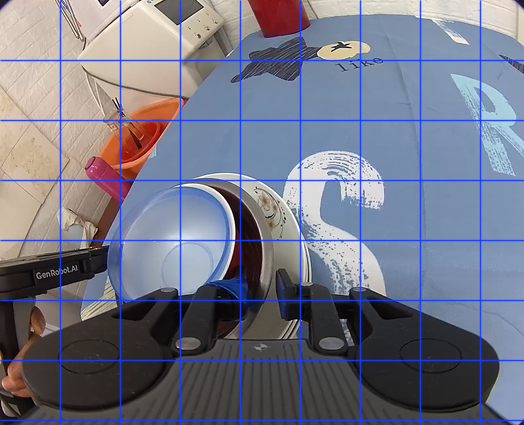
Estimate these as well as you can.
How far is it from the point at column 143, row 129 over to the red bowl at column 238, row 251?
I get 73.1 cm.
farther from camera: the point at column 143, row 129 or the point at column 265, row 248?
The point at column 143, row 129 is farther.
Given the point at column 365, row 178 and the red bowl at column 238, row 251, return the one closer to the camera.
The closer one is the red bowl at column 238, row 251.
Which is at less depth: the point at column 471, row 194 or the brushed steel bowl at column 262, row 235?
Looks like the brushed steel bowl at column 262, row 235.
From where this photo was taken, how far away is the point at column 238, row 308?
9.7 cm or so.
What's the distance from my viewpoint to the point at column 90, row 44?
Approximately 49.3 cm.
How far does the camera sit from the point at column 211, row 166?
About 32.1 cm.
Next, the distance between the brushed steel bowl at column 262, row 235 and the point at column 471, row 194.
approx 20.7 cm
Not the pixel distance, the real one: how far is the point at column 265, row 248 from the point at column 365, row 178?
14.4 cm
